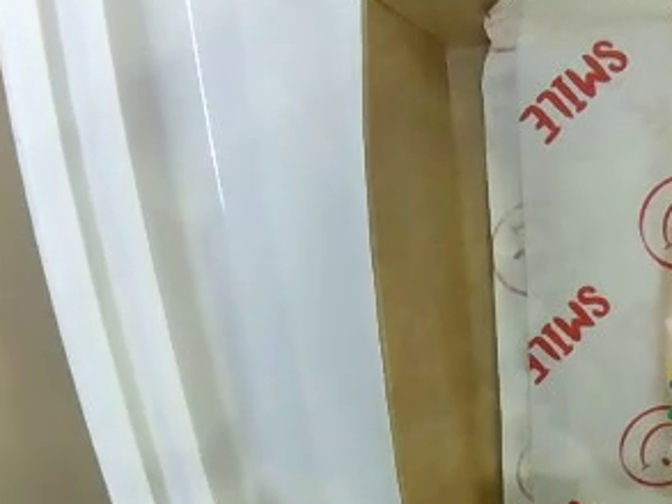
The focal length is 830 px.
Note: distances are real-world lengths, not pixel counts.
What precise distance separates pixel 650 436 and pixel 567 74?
7.1 cm

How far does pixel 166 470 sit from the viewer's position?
14.7cm

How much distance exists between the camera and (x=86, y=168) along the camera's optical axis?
133 mm

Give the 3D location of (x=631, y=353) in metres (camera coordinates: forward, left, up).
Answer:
(0.145, -0.054, -0.018)

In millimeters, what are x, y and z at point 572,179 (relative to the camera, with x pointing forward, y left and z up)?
(138, -40, 13)

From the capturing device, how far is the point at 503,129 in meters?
0.138

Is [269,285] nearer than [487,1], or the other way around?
[487,1]

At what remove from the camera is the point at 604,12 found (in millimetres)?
121

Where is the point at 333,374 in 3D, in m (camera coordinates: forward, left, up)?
(0.154, 0.001, -0.023)

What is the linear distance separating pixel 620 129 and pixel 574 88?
0.011 metres

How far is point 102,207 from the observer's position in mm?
134

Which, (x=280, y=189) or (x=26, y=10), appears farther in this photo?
(x=280, y=189)

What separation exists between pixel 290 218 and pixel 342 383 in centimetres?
3.3

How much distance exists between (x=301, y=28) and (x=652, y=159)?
6.3 centimetres

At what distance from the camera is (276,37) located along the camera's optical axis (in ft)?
0.451

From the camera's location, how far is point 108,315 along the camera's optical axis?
137mm

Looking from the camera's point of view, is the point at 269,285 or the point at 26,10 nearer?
the point at 26,10

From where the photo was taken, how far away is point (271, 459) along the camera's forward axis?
0.158 meters

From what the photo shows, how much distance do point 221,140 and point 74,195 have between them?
0.089 feet

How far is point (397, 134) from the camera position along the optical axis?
4.75 inches

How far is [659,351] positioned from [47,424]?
131mm
